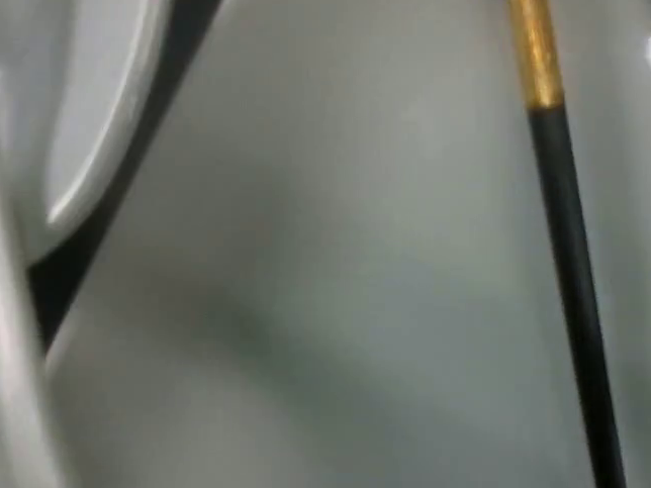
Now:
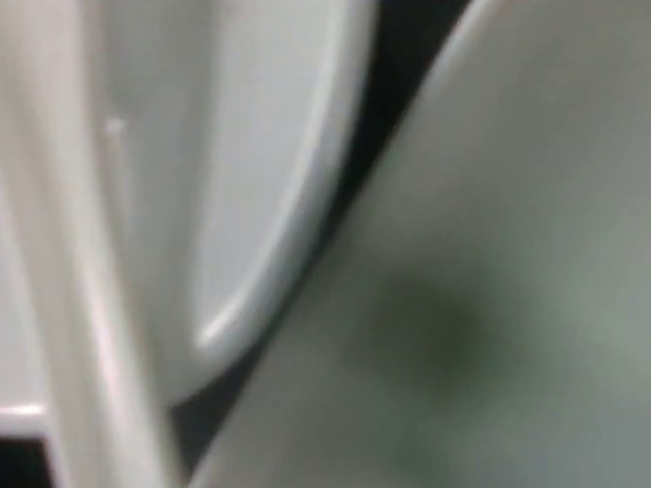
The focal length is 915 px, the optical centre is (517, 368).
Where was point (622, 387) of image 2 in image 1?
[397, 224]
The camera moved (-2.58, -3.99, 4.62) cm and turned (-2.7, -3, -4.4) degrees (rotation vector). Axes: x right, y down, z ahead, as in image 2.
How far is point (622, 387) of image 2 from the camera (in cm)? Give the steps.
In image 1: (397, 224)
Lens distortion: small
With the camera's turn undone = (397, 224) rotated by (2.7, 3, 4.4) degrees = (458, 173)
Shift in y = 173 - 387 = -214 px
Pixels from centre = 173 - 368 = -195 px
Depth = (focal length * move down - pixels from centre * move ahead) / shift = (915 * (-3.99) - (-195) * 4.62) / (-214) = (-3650.85 - (-900.9)) / (-214) = -2749.95 / (-214) = 12.9 cm
